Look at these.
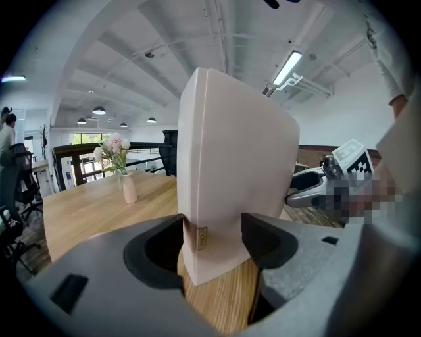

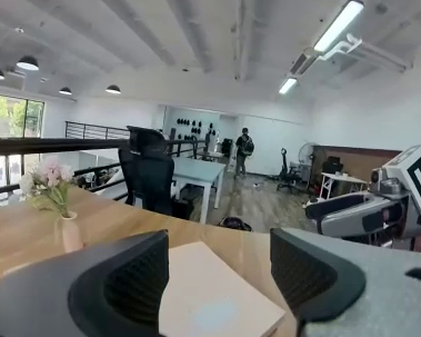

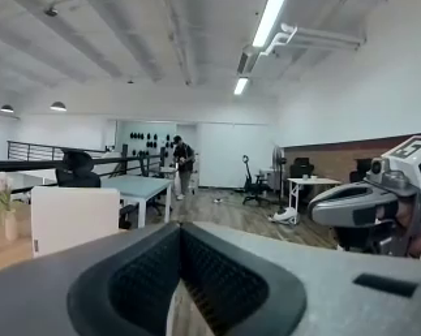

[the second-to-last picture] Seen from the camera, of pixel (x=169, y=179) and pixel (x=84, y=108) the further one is pixel (x=84, y=108).
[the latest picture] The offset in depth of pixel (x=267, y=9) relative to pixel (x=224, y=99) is -13.2 ft.
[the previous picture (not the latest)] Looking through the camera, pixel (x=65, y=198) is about 1.3 ft away.
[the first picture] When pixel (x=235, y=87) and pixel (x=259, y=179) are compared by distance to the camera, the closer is pixel (x=235, y=87).
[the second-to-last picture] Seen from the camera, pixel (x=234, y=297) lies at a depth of 1.1 ft.
